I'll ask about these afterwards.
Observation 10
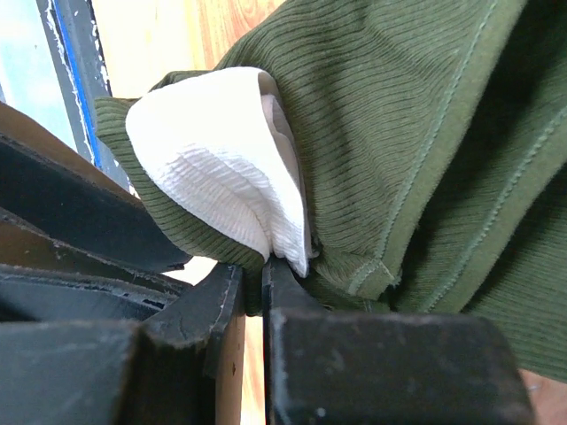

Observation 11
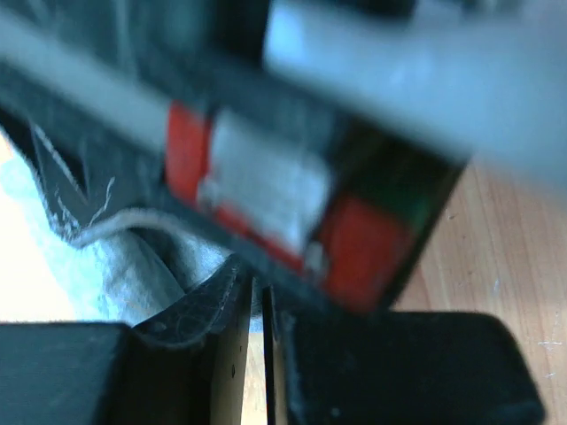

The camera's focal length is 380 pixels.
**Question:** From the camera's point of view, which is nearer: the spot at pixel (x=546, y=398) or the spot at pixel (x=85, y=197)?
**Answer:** the spot at pixel (x=85, y=197)

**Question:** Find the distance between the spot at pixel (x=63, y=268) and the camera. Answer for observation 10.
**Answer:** around 3.2 inches

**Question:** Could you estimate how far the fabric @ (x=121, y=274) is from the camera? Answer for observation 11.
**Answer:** around 6.5 inches

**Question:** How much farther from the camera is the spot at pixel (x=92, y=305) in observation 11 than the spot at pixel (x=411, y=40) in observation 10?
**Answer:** 3.5 inches

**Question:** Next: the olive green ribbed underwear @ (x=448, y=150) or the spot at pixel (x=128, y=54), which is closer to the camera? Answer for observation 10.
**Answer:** the olive green ribbed underwear @ (x=448, y=150)

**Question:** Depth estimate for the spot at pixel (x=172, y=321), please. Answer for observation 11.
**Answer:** around 3.1 inches

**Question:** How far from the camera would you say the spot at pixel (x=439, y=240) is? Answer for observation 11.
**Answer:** around 5.5 inches

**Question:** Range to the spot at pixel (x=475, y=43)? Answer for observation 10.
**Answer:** around 2.7 inches

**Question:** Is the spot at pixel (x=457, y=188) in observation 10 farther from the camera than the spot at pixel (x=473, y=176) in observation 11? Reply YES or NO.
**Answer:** NO

